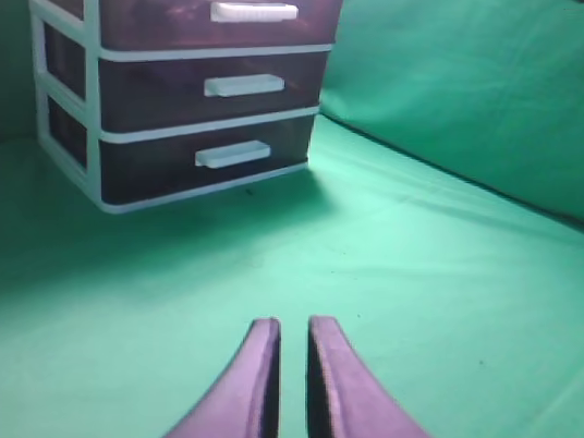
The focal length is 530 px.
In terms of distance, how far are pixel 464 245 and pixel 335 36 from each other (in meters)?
0.337

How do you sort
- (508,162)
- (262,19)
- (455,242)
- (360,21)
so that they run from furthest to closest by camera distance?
(360,21) → (508,162) → (455,242) → (262,19)

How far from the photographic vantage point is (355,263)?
25.18 inches

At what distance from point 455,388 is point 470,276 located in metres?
0.196

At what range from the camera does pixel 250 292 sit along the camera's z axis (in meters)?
0.561

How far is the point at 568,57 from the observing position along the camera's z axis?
0.738 metres

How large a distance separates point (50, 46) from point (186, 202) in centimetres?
25.5

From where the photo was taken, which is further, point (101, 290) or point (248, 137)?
point (248, 137)

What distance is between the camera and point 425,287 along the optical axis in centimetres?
62.1

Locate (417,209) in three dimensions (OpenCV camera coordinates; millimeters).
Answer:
(184, -14, 785)

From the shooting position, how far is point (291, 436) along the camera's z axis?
1.377ft

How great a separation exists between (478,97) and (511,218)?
0.194 m

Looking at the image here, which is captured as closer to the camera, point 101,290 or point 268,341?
point 268,341

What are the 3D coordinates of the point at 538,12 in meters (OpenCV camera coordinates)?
(0.339, -0.284, 0.746)

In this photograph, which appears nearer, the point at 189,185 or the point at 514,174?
the point at 189,185

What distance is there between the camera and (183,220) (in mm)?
661

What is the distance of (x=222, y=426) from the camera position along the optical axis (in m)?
0.076

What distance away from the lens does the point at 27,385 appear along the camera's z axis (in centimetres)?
42.2

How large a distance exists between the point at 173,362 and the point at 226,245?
19.2 cm

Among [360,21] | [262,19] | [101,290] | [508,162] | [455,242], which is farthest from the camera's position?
[360,21]

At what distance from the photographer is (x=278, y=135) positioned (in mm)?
772

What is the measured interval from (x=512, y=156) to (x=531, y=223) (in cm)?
10.9

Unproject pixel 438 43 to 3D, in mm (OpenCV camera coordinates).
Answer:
(233, -280, 857)
